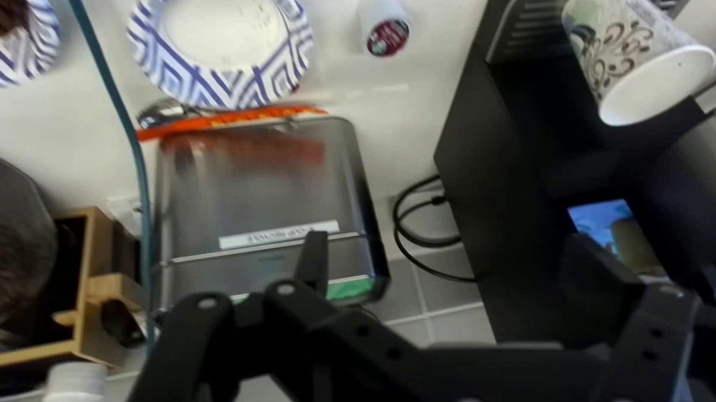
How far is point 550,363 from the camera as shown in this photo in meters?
0.092

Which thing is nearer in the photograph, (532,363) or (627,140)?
(532,363)

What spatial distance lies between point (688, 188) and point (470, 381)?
35.5 cm

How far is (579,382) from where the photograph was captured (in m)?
0.086

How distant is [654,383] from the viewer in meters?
0.076

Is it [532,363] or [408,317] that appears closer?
[532,363]

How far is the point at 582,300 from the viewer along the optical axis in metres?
0.144

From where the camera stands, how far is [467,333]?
687 mm

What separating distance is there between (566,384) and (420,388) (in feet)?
0.108

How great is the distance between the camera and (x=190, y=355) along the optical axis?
0.091 metres

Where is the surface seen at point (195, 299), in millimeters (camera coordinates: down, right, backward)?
(24, -40, -108)

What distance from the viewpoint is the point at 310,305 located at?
0.109m

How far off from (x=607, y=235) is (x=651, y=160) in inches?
2.96

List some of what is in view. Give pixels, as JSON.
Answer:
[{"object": "tilted-looking cup", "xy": [637, 64]}]

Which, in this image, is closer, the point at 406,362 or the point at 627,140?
the point at 406,362

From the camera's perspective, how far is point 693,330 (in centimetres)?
10.4

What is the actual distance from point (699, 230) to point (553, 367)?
1.076 feet

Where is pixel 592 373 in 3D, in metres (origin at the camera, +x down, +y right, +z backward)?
(0.035, 0.047, -0.087)
